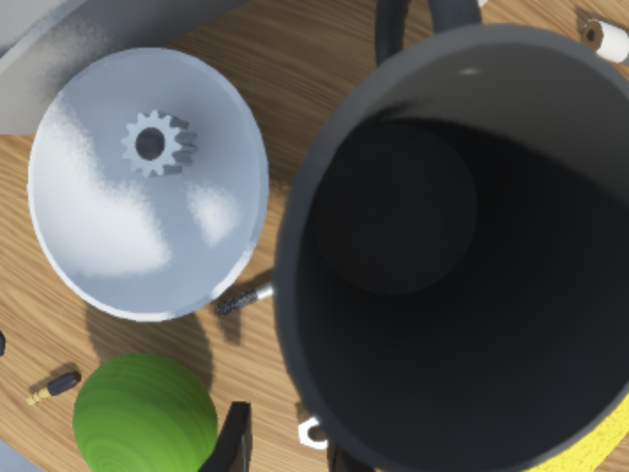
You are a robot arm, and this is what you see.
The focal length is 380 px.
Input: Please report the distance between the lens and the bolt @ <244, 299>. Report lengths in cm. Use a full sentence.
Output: The estimated depth of the bolt @ <244, 299> from the camera is 15.6 cm.
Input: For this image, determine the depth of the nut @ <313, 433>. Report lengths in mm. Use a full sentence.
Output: The depth of the nut @ <313, 433> is 172 mm.
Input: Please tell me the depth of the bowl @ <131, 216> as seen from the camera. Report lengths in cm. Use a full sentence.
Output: Relative to the camera, the bowl @ <131, 216> sits at a depth of 15.4 cm.
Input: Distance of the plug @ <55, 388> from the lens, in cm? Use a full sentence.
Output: From the lens, the plug @ <55, 388> is about 16.6 cm away.
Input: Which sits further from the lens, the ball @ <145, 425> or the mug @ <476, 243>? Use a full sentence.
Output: Ranking the mug @ <476, 243> and the ball @ <145, 425> by depth, the farther comes out as the mug.
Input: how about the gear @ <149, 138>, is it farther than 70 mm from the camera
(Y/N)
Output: Y.
